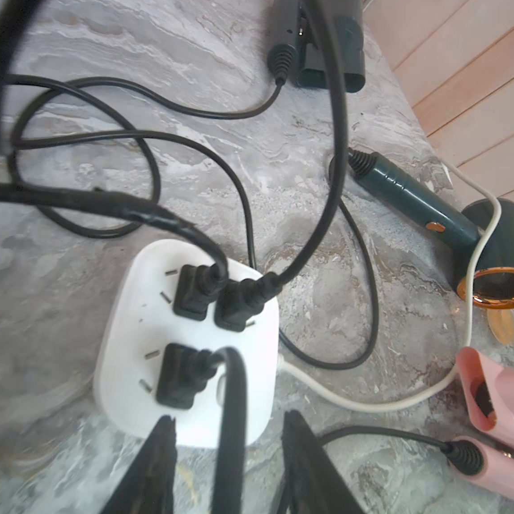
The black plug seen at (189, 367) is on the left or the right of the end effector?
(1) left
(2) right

1

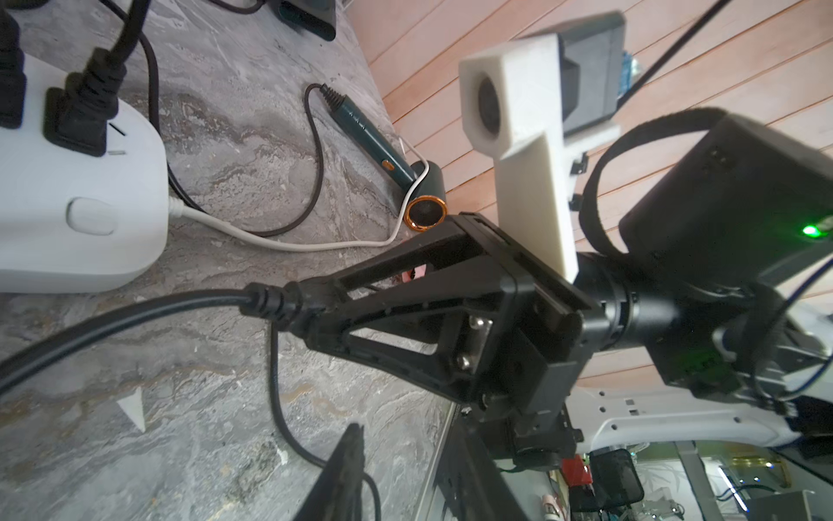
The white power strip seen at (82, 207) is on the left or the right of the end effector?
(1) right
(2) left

2

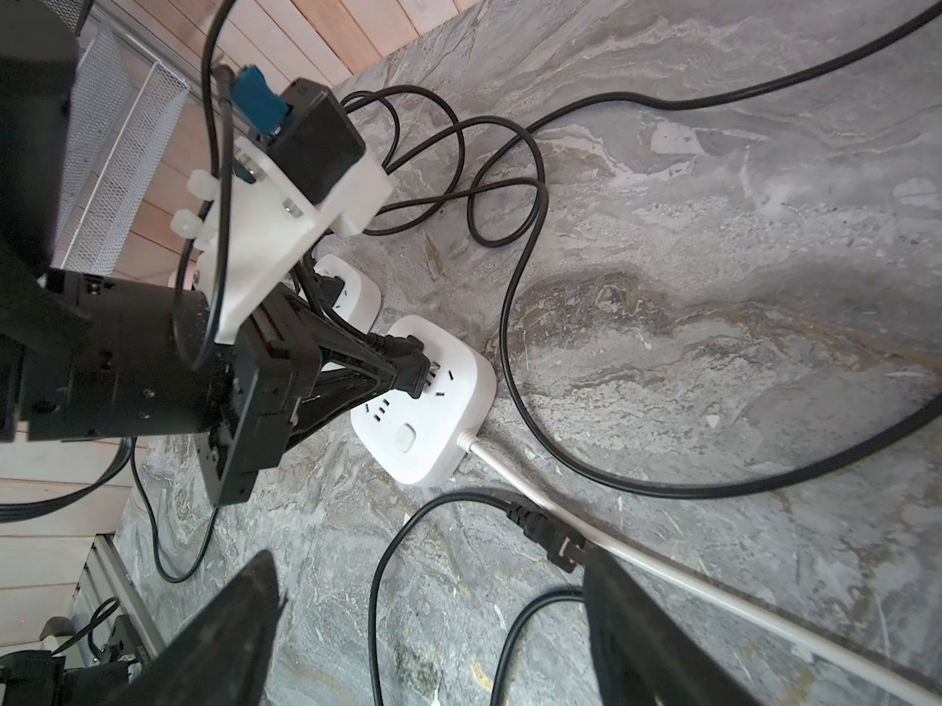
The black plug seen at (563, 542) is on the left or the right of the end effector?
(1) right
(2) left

1

